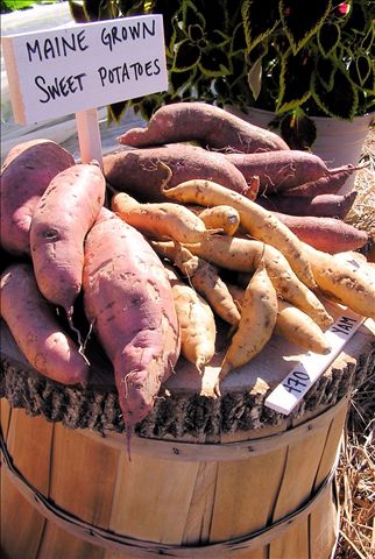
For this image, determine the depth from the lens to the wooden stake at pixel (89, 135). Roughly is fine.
112 cm
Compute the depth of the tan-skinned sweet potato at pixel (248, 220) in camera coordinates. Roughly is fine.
105 cm
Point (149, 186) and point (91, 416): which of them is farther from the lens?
Point (149, 186)
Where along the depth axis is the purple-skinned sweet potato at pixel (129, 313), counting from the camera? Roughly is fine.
92 cm
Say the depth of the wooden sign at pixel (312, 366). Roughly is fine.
99 cm
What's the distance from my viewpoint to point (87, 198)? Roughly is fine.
100 cm
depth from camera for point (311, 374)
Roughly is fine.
98 cm
